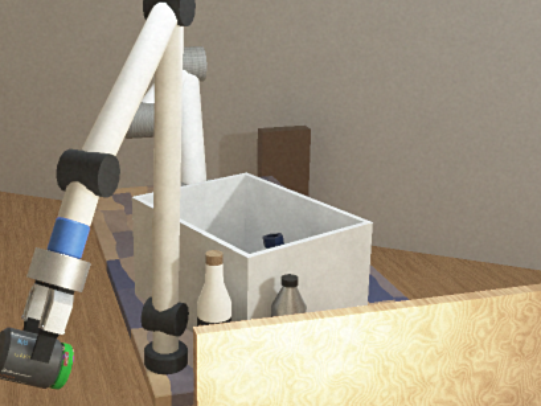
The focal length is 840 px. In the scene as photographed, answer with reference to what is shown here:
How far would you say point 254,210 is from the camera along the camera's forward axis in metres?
1.90

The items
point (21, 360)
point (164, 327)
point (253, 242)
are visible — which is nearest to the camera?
point (21, 360)

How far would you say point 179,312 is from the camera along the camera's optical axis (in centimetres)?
146.8

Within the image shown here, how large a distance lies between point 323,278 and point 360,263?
9.6cm

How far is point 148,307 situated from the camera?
1.48 metres

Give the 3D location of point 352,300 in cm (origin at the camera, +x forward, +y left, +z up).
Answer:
(164.7, -15.9, -19.1)

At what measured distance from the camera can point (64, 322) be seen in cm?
106.9

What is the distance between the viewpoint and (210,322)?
143.8cm

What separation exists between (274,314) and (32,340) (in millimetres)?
501

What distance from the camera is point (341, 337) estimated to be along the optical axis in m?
1.07

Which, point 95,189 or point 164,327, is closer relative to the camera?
point 95,189

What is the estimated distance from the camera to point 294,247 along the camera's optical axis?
1.51m

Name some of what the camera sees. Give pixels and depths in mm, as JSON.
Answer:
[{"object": "jar", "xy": [24, 368], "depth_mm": 1070}]

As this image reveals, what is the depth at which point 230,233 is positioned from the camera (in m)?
1.92

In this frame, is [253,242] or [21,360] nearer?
[21,360]

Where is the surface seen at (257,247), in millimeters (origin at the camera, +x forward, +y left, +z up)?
(1919, 30, -103)

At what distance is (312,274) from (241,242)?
0.42 meters

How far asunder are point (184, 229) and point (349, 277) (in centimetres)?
33.0
